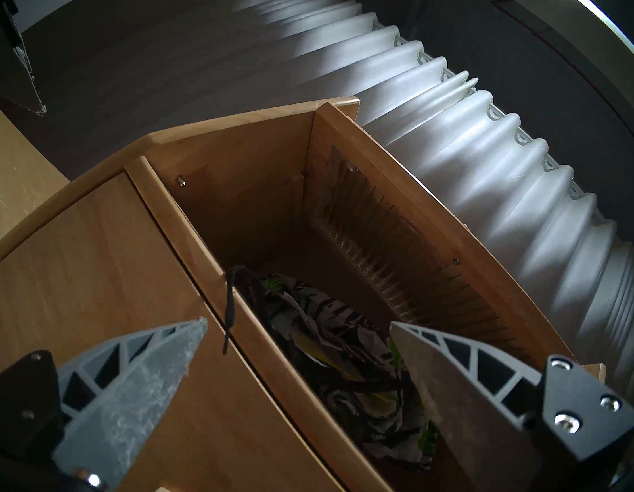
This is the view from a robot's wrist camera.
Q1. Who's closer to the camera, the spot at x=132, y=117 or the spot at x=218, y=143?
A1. the spot at x=218, y=143

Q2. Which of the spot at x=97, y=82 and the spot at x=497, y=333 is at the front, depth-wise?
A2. the spot at x=497, y=333

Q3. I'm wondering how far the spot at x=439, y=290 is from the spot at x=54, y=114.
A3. 2.08 m

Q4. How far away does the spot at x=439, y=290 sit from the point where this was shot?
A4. 0.28 m

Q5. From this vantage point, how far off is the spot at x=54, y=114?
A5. 1.25 m

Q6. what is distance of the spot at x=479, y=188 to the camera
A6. 1.34 m

